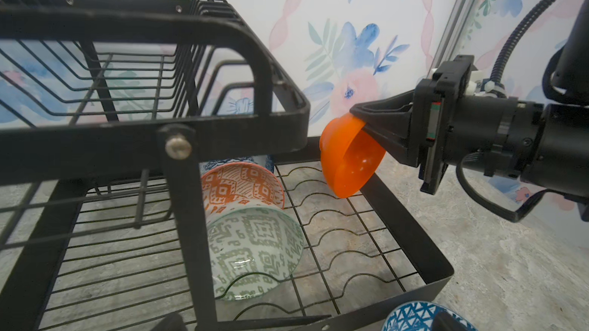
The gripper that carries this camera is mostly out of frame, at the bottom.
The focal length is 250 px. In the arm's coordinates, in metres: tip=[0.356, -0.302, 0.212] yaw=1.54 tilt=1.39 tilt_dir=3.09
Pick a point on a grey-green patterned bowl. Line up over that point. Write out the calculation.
Grey-green patterned bowl: pixel (255, 236)
Spot straight below the gripper: below the picture
Gap right in the picture ≈ -0.046 m
Gap up in the picture ≈ 0.168 m
Picture right, in the arm's axes = (cos(yaw), sin(yaw)) = (cos(1.54), sin(1.54)) = (0.031, 1.000)
Picture up, in the arm's axes = (-sin(yaw), cos(yaw)) = (-1.000, 0.031)
Move = gap right · picture right + gap up · picture up = -0.046 · (0.031, 1.000) + 0.168 · (-1.000, 0.031) = (-0.169, -0.041) m
New position = tip + move = (0.356, -0.302) + (-0.169, -0.041) = (0.187, -0.343) m
Length of the move = √((-0.169)² + (-0.041)²) = 0.174 m
Lined up already (within 0.02 m)? 0.174 ≥ 0.02, so no
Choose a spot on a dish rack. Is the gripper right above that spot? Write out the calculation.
Dish rack: pixel (91, 126)
Spot straight below the gripper: below the picture
Gap right in the picture ≈ -0.076 m
Gap up in the picture ≈ 0.031 m
Picture right, in the arm's axes = (cos(yaw), sin(yaw)) = (cos(1.54), sin(1.54)) = (0.031, 1.000)
Picture up, in the arm's axes = (-sin(yaw), cos(yaw)) = (-1.000, 0.031)
Move = gap right · picture right + gap up · picture up = -0.076 · (0.031, 1.000) + 0.031 · (-1.000, 0.031) = (-0.033, -0.075) m
New position = tip + move = (0.356, -0.302) + (-0.033, -0.075) = (0.323, -0.377) m
Length of the move = √((-0.033)² + (-0.075)²) = 0.082 m
Lined up (within 0.02 m)? 0.082 ≥ 0.02, so no
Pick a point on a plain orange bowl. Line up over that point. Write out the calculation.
Plain orange bowl: pixel (348, 176)
Spot straight below the gripper: below the picture
Gap right in the picture ≈ 0.063 m
Gap up in the picture ≈ 0.215 m
Picture right, in the arm's axes = (cos(yaw), sin(yaw)) = (cos(1.54), sin(1.54)) = (0.031, 1.000)
Picture up, in the arm's axes = (-sin(yaw), cos(yaw)) = (-1.000, 0.031)
Move = gap right · picture right + gap up · picture up = 0.063 · (0.031, 1.000) + 0.215 · (-1.000, 0.031) = (-0.213, 0.070) m
New position = tip + move = (0.356, -0.302) + (-0.213, 0.070) = (0.143, -0.232) m
Length of the move = √((-0.213)² + 0.070²) = 0.224 m
Lined up already (within 0.02 m)? 0.224 ≥ 0.02, so no
